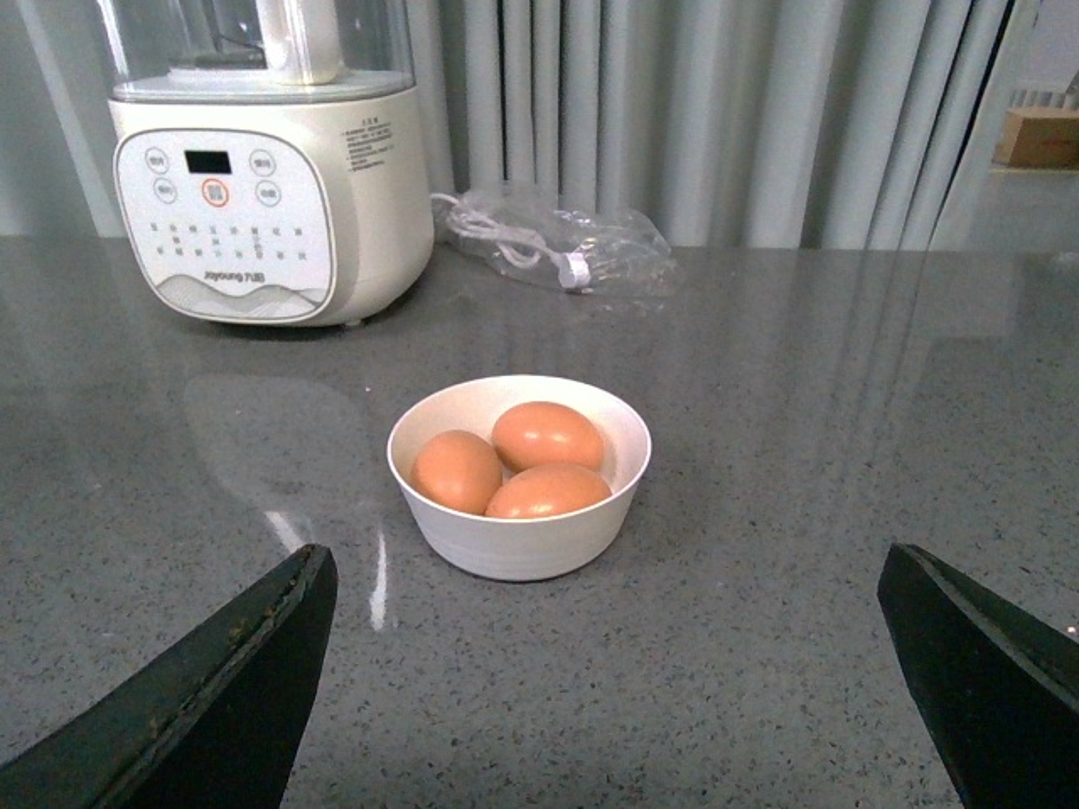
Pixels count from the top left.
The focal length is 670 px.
What is the real-world size of the egg at (x=548, y=489) at its longest in mm? Tell me briefly.
Based on the photo, the length of the egg at (x=548, y=489) is estimated at 49 millimeters.

Tell me the width of the white bowl in the real world. Measure in mm. Tell me briefly.
Side to side, the width of the white bowl is about 108 millimeters.

